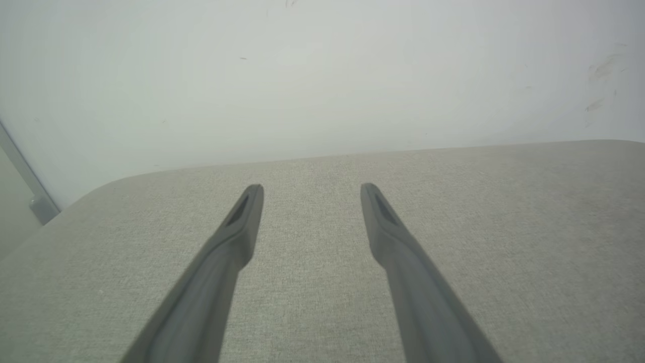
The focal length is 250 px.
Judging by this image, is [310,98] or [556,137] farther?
[556,137]

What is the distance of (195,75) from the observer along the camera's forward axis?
1.707 feet

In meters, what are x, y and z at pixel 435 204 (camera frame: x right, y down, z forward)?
(0.135, 0.039, 0.294)

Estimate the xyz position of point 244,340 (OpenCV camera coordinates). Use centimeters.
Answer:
(-5.8, 12.5, 17.8)

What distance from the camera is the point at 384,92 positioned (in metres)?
0.56

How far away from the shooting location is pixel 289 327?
0.18 m

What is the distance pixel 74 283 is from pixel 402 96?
61.5 centimetres

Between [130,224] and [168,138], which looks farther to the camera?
[168,138]

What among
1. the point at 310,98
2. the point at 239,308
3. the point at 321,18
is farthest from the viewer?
the point at 310,98

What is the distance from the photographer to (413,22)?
490mm

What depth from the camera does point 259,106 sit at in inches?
21.95

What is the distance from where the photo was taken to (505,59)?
0.53 meters

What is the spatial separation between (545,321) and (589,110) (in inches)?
28.62

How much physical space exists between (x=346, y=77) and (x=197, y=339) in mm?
547

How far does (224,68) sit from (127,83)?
0.718 ft

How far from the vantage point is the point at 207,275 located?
0.07m

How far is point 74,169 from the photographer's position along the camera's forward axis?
2.024ft

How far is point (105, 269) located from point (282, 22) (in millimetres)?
484

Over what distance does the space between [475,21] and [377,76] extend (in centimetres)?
22.4

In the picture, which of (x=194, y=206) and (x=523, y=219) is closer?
(x=523, y=219)

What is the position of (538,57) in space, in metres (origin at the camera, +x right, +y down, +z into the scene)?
(0.487, -0.259, 0.532)

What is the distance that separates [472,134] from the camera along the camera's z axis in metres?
0.62

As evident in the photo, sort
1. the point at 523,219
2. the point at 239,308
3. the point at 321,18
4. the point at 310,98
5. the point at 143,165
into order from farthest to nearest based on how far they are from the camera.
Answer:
the point at 143,165, the point at 310,98, the point at 321,18, the point at 523,219, the point at 239,308
